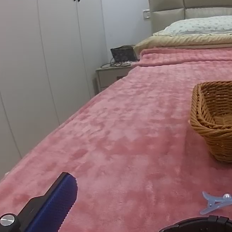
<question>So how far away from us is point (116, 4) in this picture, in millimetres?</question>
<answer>1941mm</answer>
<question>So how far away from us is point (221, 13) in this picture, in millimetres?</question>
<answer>1432mm</answer>
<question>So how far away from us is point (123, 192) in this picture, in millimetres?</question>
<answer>230mm</answer>
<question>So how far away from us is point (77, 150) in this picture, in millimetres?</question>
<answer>343mm</answer>
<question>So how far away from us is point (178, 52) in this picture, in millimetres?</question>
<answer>1098mm</answer>
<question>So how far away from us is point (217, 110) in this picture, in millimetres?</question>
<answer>348mm</answer>
